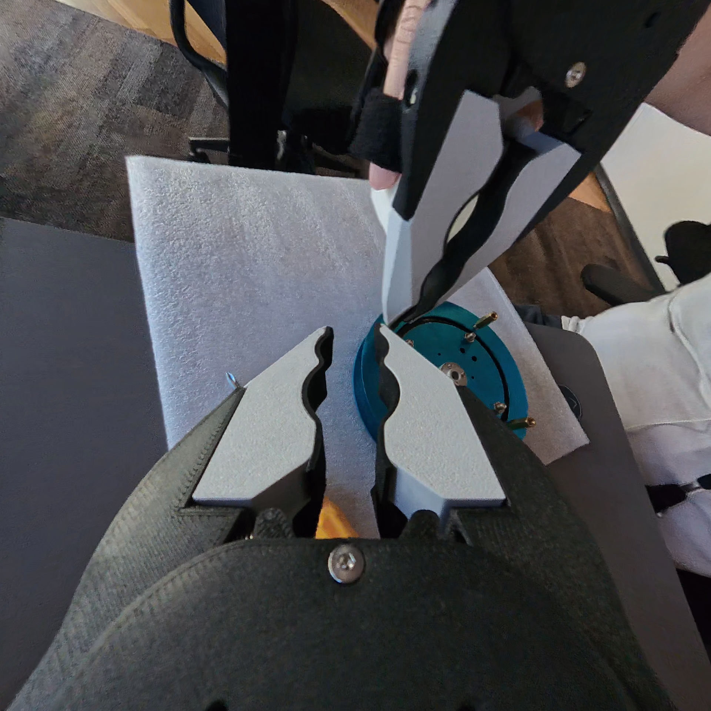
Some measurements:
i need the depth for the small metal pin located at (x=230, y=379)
171 mm
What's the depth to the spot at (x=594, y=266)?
575 mm
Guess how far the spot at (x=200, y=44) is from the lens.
1429 mm
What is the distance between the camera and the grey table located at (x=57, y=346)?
155 mm
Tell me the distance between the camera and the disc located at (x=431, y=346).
197 mm
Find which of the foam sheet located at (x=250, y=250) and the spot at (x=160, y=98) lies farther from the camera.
The spot at (x=160, y=98)
